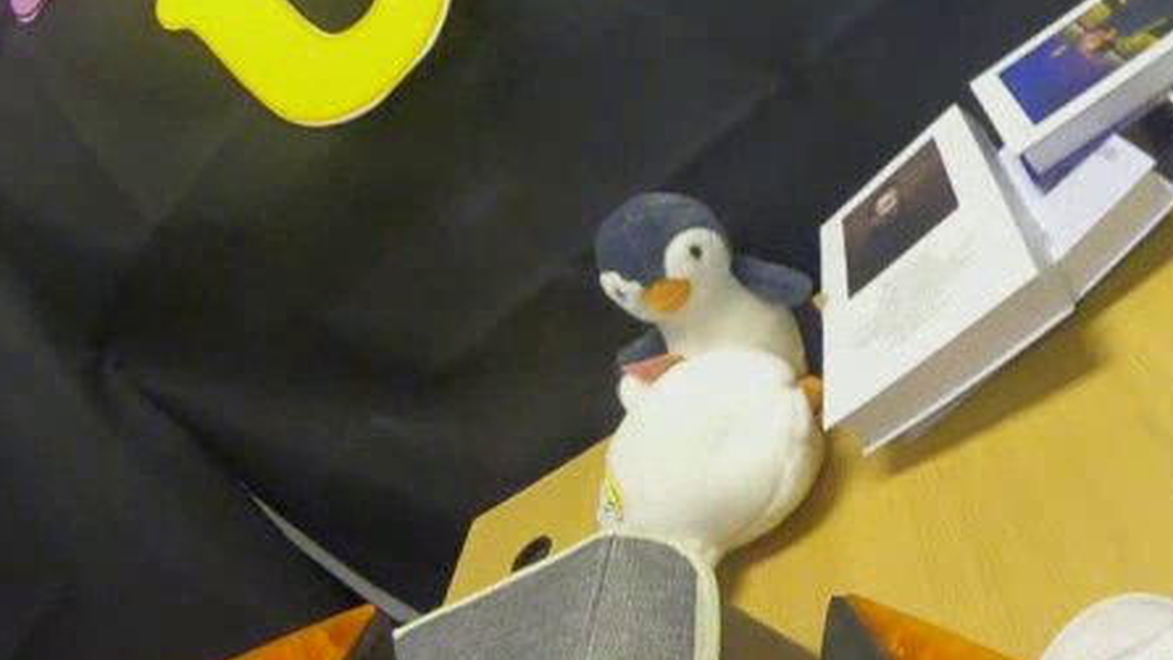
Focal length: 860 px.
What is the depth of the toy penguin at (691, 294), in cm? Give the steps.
Physical size ≈ 15.0 cm
Opposite edges: (610, 298), (810, 289)
Size in pixels = √((810 − 610)² + (298 − 289)²) = 200 px
Depth = focal length × physical size ÷ size in pixels = 860 × 15.0 ÷ 200 = 64.5 cm
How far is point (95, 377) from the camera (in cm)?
101.8
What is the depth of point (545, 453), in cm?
102.2
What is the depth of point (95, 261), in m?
1.009
